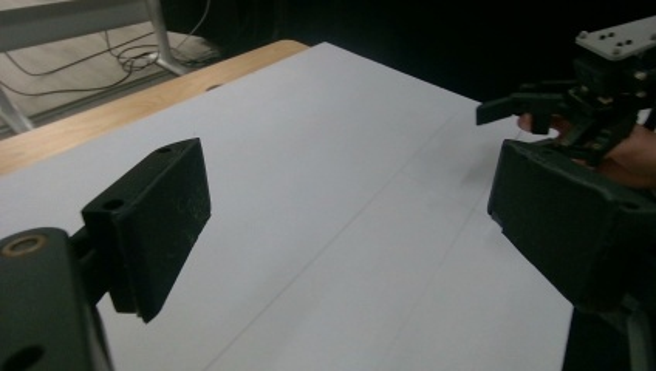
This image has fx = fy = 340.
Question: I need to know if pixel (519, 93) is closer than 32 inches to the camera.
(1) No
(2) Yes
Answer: (2)

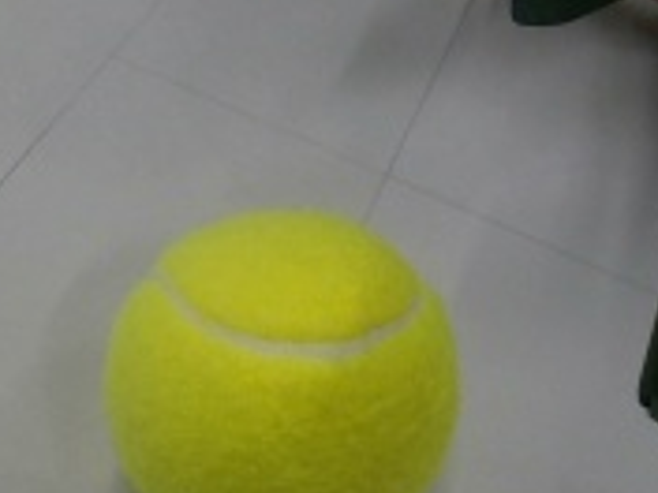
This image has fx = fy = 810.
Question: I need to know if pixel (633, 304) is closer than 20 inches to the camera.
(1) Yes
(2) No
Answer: (1)

